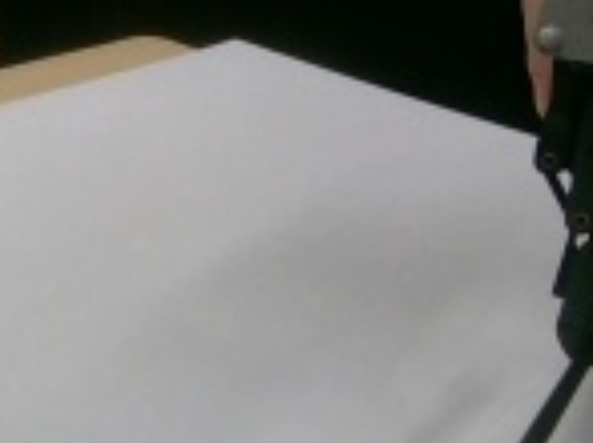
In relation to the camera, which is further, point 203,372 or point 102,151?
point 102,151

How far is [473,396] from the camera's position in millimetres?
385

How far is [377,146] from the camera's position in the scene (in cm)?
60.6

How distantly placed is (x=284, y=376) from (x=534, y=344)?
0.126 meters

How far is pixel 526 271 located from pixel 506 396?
0.377ft

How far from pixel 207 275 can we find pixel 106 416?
0.115m

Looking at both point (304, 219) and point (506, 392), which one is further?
point (304, 219)

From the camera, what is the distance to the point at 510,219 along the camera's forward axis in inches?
21.33

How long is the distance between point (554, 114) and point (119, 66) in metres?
0.495

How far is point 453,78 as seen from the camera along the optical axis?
1.226 meters

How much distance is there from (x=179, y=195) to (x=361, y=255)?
0.108 m

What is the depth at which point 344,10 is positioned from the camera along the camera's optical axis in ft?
4.278

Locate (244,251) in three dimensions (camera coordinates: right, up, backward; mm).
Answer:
(-28, -15, -454)

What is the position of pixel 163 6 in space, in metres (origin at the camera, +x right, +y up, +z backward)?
(-0.239, 0.387, -1.543)

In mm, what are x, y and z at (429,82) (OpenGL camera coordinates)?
(175, 191, -1253)

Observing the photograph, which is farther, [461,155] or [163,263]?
[461,155]

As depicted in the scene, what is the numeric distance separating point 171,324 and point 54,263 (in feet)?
0.229

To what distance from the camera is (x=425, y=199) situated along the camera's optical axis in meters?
0.546

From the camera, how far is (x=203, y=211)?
0.485 meters

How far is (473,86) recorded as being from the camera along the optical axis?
120.3 cm

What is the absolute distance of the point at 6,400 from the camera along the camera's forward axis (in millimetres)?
323

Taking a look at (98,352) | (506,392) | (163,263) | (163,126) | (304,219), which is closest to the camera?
(98,352)

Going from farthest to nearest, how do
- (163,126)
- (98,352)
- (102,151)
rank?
(163,126), (102,151), (98,352)
